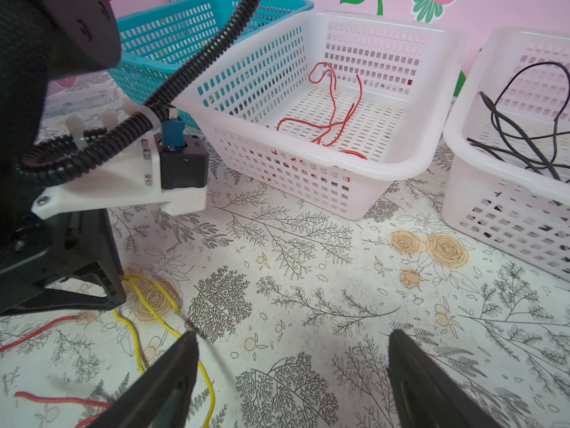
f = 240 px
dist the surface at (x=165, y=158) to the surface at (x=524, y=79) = 50 cm
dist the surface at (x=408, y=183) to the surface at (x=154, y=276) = 31 cm
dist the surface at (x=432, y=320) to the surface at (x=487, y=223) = 10 cm
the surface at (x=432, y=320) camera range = 20 cm
